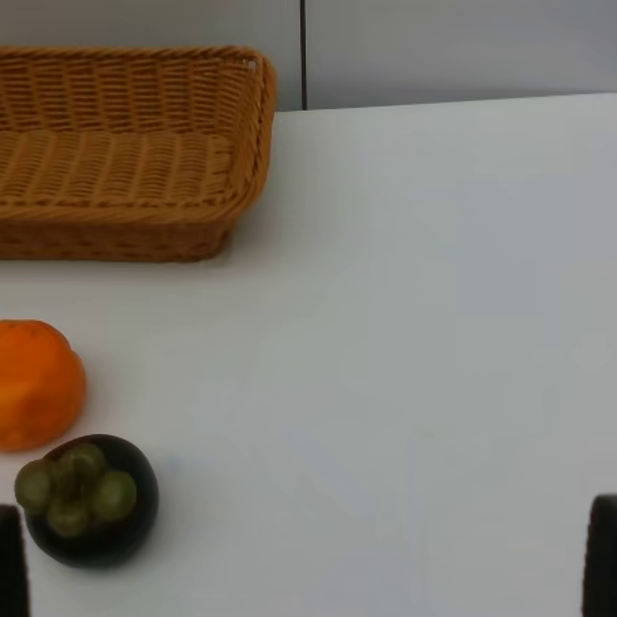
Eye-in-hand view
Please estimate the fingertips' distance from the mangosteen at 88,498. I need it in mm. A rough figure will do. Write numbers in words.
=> two hundred seventy-six millimetres
